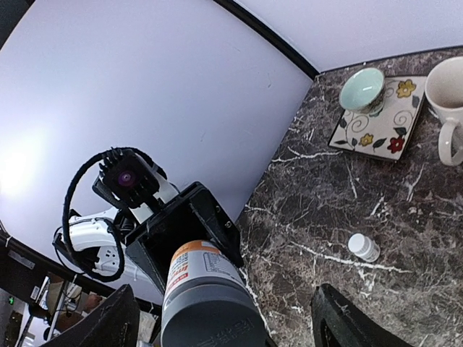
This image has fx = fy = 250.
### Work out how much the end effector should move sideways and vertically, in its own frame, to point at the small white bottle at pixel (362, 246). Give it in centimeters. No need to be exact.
20 cm right / 14 cm down

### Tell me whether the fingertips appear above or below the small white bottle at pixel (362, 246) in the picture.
below

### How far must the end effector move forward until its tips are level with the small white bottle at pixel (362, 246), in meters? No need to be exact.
roughly 0.17 m

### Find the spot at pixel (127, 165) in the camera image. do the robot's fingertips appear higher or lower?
lower

